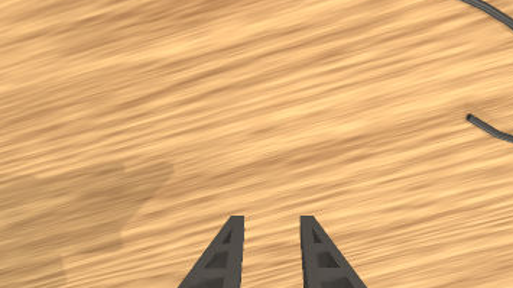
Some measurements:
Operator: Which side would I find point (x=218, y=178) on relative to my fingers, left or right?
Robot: left
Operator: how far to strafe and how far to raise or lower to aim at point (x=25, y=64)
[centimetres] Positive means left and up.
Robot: [11.1, 2.5]
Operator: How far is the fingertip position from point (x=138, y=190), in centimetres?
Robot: 11.7
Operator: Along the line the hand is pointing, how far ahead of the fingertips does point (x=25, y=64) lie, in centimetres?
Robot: 8.2
